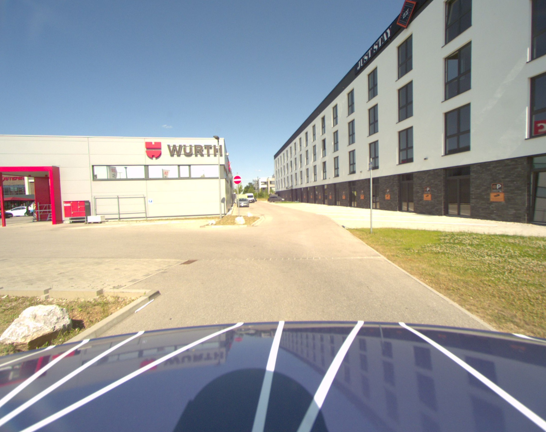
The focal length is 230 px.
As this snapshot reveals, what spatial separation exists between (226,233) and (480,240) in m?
9.90

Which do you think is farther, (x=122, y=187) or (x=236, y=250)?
(x=122, y=187)

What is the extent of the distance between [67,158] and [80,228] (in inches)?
247

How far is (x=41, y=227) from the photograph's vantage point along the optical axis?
679 inches

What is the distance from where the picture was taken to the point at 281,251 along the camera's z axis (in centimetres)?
759

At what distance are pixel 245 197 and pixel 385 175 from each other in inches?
1088

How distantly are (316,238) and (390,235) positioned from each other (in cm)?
293

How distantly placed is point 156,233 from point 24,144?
574 inches

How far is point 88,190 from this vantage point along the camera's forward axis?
738 inches

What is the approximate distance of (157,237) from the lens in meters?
11.5

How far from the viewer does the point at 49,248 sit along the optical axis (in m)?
10.2

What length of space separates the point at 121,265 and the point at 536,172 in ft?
52.1

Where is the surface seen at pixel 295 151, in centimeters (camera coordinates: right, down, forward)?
(487, -1368, 4905)

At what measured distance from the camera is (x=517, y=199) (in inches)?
386

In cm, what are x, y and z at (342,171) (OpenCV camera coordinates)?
(820, -515, 2678)

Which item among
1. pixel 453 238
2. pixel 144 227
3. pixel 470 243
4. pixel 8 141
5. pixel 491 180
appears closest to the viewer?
pixel 470 243

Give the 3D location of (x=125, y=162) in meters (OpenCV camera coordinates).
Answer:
(-11.65, -4.24, 18.90)

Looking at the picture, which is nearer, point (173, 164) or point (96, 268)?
point (96, 268)

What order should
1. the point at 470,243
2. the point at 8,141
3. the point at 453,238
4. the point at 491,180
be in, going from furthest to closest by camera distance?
the point at 8,141 → the point at 491,180 → the point at 453,238 → the point at 470,243

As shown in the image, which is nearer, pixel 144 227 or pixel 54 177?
pixel 144 227

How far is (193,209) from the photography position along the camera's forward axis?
19956 mm

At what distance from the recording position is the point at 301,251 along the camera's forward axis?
7.49 metres

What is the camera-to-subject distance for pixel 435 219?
1316cm
